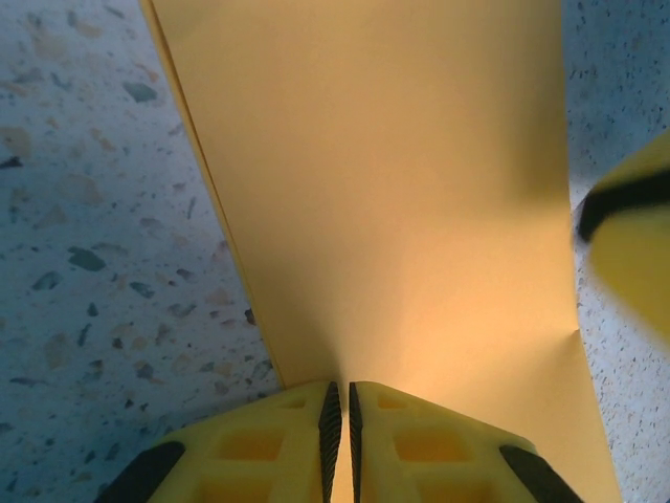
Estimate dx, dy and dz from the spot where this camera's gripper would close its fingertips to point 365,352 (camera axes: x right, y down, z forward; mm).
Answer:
(6, -10, 3)

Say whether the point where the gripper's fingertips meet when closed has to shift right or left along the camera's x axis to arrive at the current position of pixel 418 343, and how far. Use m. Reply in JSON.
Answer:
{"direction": "right", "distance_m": 0.020}

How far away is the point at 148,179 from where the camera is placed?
64 millimetres

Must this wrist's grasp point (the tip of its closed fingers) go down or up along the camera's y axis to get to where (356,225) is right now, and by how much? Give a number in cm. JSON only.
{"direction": "up", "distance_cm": 4.0}

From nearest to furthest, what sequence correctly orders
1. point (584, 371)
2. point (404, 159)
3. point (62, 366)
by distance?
point (62, 366), point (404, 159), point (584, 371)

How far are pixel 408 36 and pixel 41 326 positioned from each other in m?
0.084

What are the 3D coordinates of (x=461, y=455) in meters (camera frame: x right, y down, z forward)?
(0.020, 0.032, 0.064)

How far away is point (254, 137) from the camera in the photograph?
7.1 cm

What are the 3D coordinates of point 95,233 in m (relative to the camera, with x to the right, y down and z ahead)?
(-0.036, -0.003, 0.061)

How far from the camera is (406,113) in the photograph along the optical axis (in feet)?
0.287

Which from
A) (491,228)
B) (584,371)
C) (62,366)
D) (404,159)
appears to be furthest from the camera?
(584,371)

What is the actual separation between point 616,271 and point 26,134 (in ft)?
0.339

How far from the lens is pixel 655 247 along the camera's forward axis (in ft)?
0.240

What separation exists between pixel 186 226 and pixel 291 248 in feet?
0.067

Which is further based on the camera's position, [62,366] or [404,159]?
[404,159]

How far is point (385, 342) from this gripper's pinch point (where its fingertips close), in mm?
17

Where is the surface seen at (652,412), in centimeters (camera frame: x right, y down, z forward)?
(16.8, 8.5, 21.4)

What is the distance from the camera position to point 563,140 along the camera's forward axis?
120mm

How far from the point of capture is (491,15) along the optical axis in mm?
94

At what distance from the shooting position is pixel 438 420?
7.0cm

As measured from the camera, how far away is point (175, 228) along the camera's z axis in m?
0.067

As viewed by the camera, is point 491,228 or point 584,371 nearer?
point 491,228

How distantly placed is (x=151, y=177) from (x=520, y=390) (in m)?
0.132

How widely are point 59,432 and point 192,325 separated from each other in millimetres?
26

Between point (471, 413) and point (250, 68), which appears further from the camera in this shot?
point (471, 413)

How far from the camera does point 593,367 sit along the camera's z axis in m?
0.164
